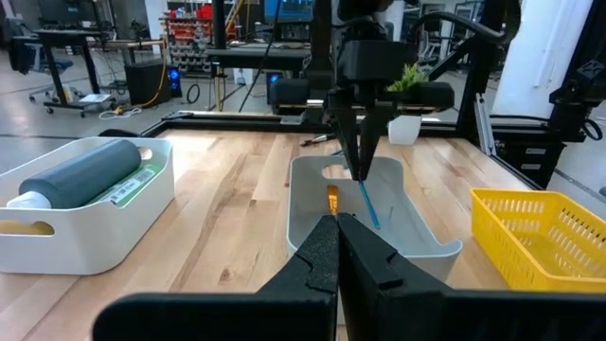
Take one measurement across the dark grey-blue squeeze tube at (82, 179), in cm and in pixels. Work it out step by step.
Real size ≈ 12.8 cm
Endpoints: (45, 196), (139, 153)
Apparent size = √((139 - 45)² + (196 - 153)²) = 103 px
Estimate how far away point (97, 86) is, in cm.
338.5
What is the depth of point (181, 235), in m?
0.38
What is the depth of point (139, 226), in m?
0.36
